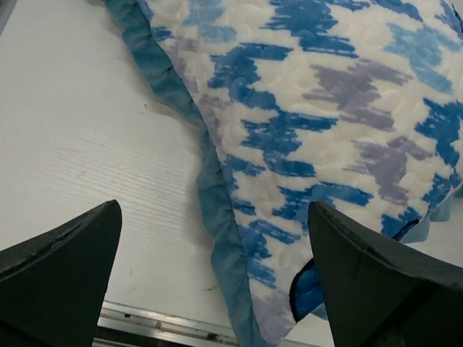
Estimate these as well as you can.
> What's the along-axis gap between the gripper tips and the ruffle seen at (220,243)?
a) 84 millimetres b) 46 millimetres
a)
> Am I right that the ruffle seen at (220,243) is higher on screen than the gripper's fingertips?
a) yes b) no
b)
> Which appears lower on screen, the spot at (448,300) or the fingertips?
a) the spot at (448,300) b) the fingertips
a)
